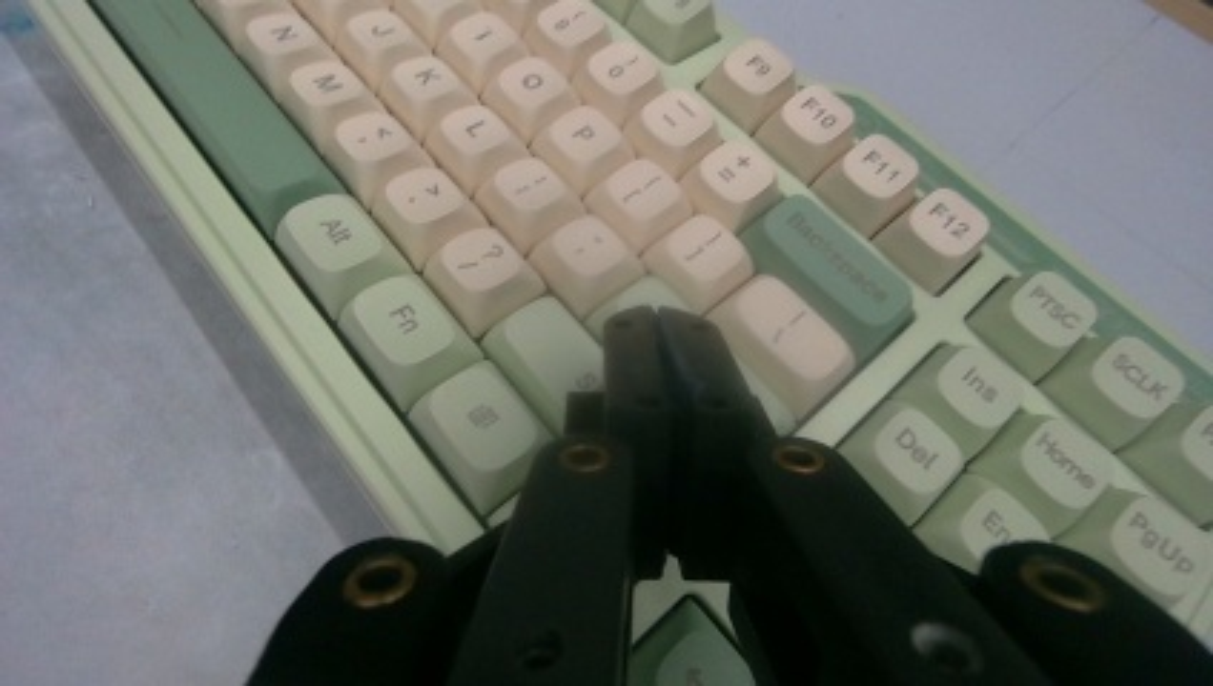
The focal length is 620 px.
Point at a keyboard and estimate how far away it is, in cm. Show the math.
Location: (473, 130)
Endpoints: (190, 229), (1187, 349)
Size in the image = sqrt((1187 - 190)^2 + (349 - 229)^2) = 1004 px
Real size ≈ 21.2 cm
Depth = focal length * real size / size in the image = 620 * 21.2 / 1004 = 13.1 cm
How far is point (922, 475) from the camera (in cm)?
11.0
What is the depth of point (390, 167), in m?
0.126
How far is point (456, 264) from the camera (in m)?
0.117
